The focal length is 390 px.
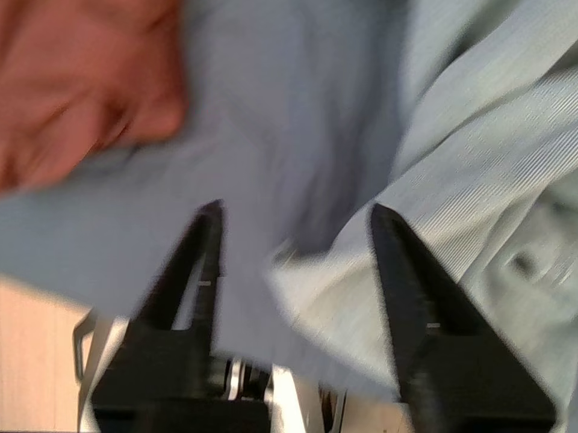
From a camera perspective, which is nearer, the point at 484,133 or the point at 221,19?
the point at 484,133

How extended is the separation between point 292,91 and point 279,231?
0.11 metres

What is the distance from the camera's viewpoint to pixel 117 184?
0.33 metres

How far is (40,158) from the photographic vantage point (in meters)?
0.29

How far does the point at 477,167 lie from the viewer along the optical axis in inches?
8.49

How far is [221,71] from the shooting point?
299 mm

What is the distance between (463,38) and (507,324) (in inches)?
7.36

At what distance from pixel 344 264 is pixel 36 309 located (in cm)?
137.0

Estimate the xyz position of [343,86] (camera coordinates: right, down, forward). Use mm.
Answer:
(40, -97, 291)

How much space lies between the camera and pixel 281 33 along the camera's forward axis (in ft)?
0.94

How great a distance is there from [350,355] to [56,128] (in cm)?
28.2

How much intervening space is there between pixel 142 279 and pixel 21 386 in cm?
134.6

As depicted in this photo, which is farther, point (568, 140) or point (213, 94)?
point (213, 94)

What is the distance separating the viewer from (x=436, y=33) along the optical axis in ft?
0.72

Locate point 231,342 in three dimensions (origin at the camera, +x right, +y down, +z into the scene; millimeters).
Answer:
(-56, 122, 369)

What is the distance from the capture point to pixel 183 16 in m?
0.29

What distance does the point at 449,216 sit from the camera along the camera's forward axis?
21.8 centimetres

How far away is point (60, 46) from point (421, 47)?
0.24 meters

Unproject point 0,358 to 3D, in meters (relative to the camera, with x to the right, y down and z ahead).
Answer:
(-1.028, 0.509, 1.296)

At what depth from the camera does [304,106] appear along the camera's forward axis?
298 mm

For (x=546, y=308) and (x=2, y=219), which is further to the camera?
(x=2, y=219)
